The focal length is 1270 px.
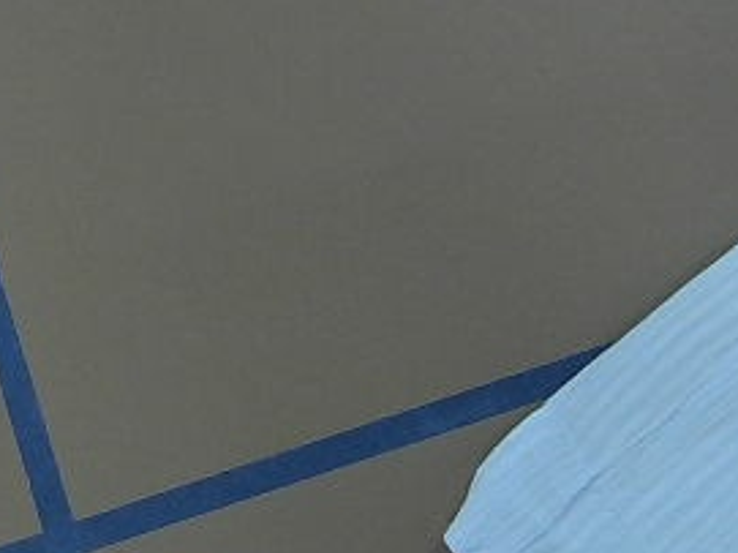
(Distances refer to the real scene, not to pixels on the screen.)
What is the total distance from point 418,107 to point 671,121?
80 mm

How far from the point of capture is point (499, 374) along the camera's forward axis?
15.98 inches

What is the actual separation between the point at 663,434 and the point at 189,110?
177 mm

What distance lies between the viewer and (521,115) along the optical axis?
1.358ft

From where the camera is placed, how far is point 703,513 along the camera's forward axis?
0.405m

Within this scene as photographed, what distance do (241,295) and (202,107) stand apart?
6.2cm

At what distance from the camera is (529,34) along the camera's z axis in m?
0.417

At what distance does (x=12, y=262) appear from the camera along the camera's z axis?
39.3 centimetres

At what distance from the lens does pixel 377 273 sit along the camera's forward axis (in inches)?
15.94

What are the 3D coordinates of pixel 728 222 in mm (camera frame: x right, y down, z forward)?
(111, -18, 418)

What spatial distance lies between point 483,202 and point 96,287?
125mm

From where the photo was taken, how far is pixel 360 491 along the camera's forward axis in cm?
39.8

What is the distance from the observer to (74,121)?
0.399 m

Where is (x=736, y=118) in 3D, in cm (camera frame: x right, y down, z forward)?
(11.6, -5.1, 42.1)

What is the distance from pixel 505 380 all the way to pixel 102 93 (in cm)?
15.6

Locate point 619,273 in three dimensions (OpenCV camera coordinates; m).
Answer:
(0.077, -0.001, 0.412)

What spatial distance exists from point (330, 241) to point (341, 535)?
0.296 feet

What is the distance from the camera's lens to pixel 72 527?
15.29 inches
